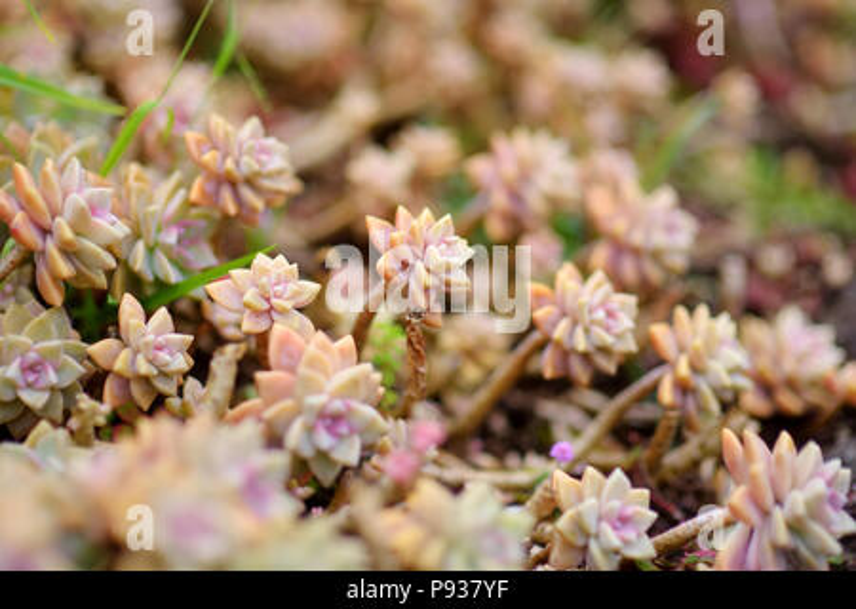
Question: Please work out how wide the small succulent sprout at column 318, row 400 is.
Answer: around 5.5 cm

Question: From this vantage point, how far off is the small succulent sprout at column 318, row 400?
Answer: around 44.1 cm

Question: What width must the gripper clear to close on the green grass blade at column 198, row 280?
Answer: around 0.5 cm

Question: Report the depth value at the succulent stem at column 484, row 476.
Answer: around 52.9 cm

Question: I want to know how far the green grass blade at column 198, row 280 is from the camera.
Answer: around 50.0 cm

